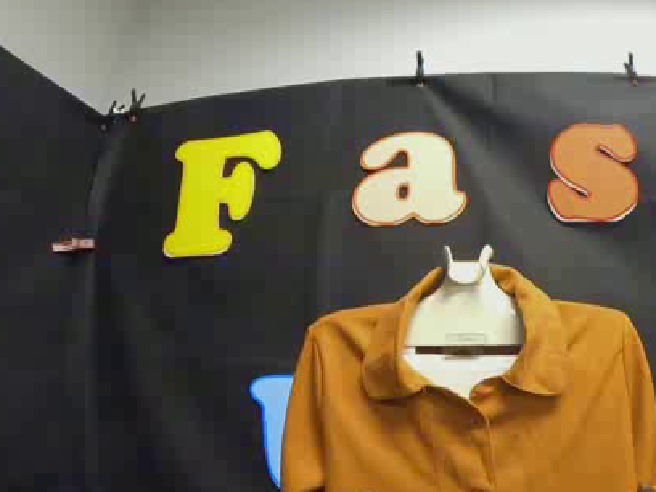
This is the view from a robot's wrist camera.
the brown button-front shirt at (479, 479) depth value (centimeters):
50.5
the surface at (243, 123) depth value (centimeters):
125.8
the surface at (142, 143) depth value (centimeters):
132.4
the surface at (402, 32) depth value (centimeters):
173.3
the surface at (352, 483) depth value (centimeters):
53.7
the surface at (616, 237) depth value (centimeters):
96.5
